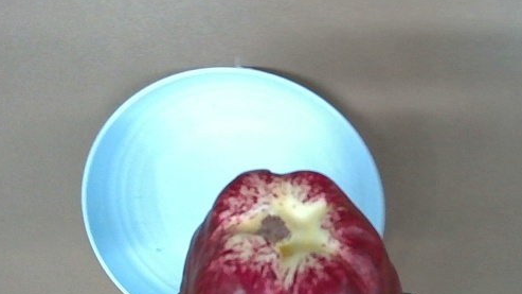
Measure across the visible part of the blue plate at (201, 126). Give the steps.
Physical size ≈ 18.7 cm
Edge pixels: (85, 224), (351, 127)
Size in the image = √((351 - 85)² + (224 - 127)²) = 283 px
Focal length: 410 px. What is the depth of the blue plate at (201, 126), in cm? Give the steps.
Distance = focal length × physical size / size in the image = 410 × 18.7 / 283 = 27.1 cm
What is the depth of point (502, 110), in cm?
28.2
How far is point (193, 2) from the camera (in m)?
0.253
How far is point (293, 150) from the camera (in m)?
0.277
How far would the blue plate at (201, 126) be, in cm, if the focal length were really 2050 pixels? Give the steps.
Distance = focal length × physical size / size in the image = 2050 × 18.7 / 283 = 135.5 cm
